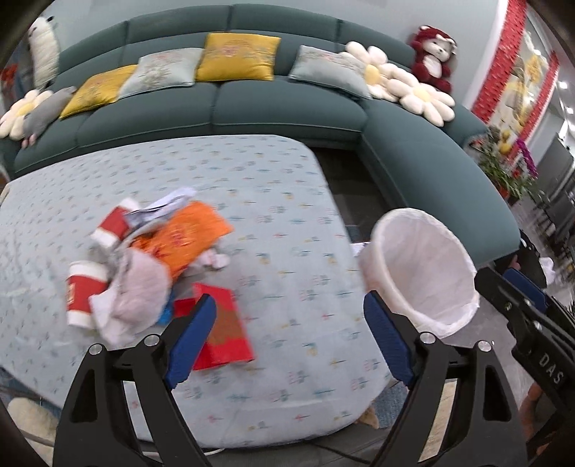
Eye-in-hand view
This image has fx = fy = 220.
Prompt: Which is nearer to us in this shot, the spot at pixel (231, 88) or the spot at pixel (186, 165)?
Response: It looks like the spot at pixel (186, 165) is nearer.

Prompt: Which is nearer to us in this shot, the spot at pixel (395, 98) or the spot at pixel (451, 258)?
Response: It looks like the spot at pixel (451, 258) is nearer.

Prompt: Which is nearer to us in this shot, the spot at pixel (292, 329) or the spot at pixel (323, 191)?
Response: It looks like the spot at pixel (292, 329) is nearer.

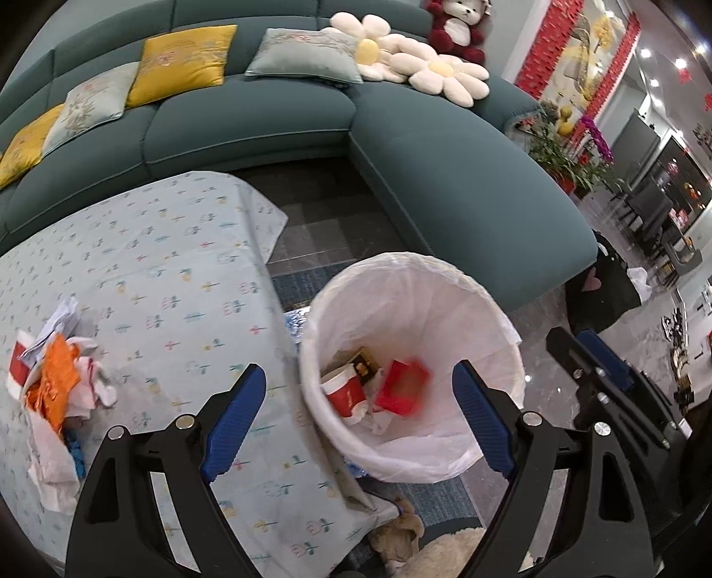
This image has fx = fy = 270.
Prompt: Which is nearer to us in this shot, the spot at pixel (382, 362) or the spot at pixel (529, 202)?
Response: It looks like the spot at pixel (382, 362) is nearer.

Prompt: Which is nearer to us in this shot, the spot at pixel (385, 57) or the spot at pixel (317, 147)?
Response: It looks like the spot at pixel (317, 147) is nearer.

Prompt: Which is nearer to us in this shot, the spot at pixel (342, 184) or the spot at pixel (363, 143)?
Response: It looks like the spot at pixel (363, 143) is nearer.

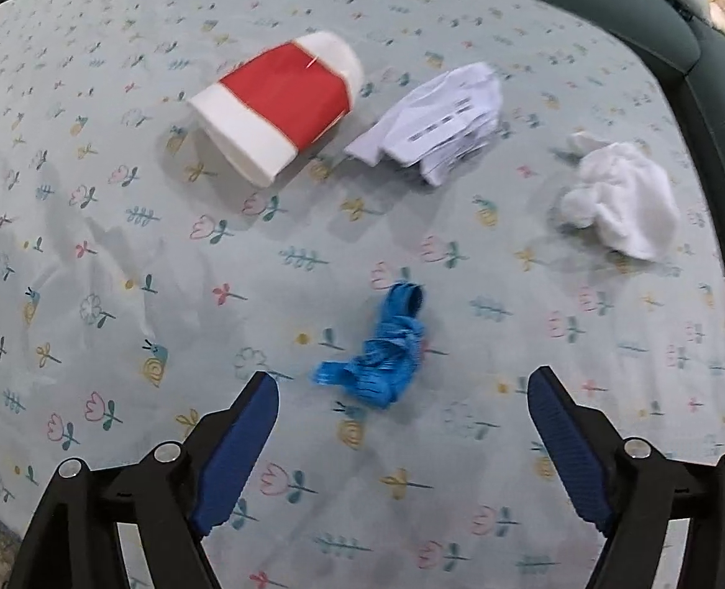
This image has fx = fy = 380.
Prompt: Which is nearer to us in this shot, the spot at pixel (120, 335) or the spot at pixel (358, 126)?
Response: It looks like the spot at pixel (120, 335) is nearer.

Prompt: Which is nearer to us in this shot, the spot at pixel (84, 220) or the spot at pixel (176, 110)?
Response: It looks like the spot at pixel (84, 220) is nearer.

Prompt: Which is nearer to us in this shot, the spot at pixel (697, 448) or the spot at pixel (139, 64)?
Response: It looks like the spot at pixel (697, 448) is nearer.

